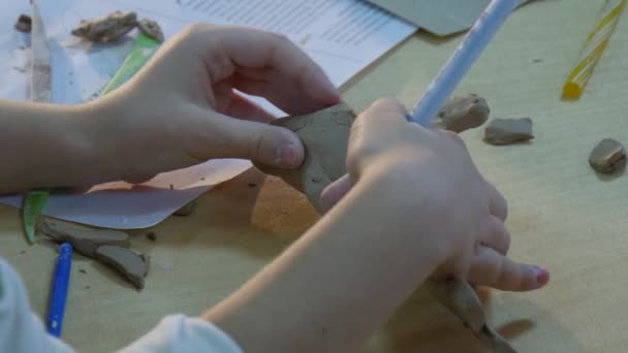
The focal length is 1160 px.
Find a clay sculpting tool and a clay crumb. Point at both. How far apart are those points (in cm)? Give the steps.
Clay sculpting tool: at (43, 88), depth: about 73.6 cm
Clay crumb: at (84, 236), depth: about 62.2 cm
Difference across the image: about 10.1 cm
Depth difference = 73.6 - 62.2 = 11.4 cm
Straight-line distance = sqrt(difference across the image^2 + depth difference^2) = sqrt(10.1^2 + 11.4^2) = 15.2 cm
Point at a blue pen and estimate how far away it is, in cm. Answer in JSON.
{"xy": [59, 290], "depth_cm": 59.3}
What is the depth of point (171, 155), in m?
0.65
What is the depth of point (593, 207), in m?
0.66
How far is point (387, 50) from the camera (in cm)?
79.9
